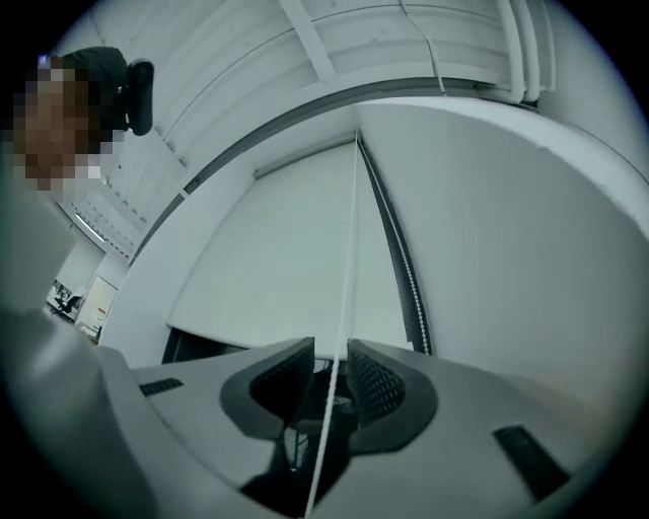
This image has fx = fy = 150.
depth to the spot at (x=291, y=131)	29.1 in
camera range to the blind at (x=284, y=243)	15.7 in
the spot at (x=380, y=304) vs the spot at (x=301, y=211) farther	The spot at (x=301, y=211)
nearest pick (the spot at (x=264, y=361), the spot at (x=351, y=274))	The spot at (x=264, y=361)
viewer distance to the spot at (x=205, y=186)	23.8 in
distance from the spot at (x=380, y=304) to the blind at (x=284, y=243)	11.2 in
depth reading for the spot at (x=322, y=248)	13.5 in
